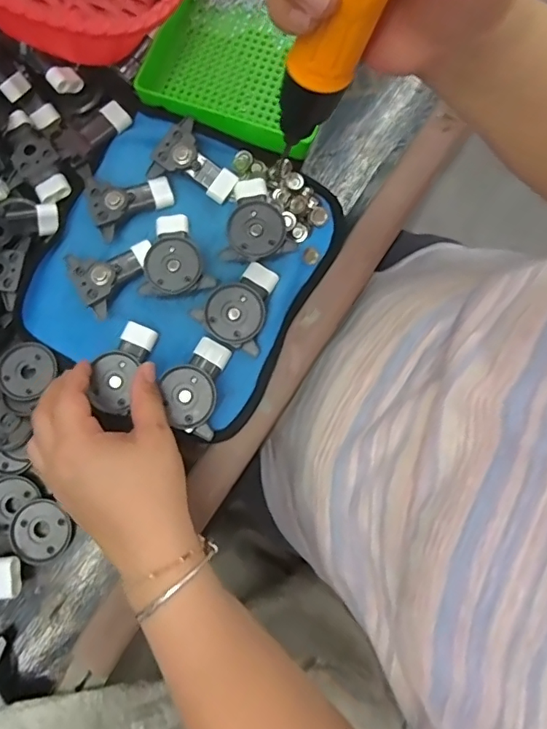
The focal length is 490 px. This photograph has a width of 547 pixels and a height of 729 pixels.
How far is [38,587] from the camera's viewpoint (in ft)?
1.184

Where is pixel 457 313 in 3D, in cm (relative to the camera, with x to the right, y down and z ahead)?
(11.4, -3.7, 33.5)

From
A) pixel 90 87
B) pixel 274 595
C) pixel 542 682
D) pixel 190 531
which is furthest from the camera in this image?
pixel 274 595

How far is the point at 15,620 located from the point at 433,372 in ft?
1.086

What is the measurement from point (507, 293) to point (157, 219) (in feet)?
0.789

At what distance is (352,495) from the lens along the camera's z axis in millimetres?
353

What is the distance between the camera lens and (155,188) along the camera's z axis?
1.185 ft

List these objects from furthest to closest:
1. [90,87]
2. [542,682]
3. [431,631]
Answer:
[90,87]
[431,631]
[542,682]

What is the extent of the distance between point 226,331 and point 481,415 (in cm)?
16.4

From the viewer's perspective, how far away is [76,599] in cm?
36.0

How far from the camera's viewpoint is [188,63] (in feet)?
1.221

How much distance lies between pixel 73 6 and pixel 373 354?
357 millimetres

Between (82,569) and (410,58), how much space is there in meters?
0.378

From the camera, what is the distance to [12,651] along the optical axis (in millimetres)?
352

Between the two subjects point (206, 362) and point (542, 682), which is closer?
point (542, 682)

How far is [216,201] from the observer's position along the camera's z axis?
0.370 meters

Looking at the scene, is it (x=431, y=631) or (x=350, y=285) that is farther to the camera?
(x=350, y=285)

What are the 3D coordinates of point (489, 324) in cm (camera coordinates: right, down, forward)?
(11.7, -2.6, 29.7)

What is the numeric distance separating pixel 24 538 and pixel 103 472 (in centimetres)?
13.0

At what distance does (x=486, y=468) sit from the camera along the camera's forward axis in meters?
0.257

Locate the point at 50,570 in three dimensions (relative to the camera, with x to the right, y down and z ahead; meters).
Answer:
(-0.164, 0.146, 0.363)

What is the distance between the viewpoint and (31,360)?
356 millimetres

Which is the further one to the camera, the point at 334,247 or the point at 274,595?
the point at 274,595
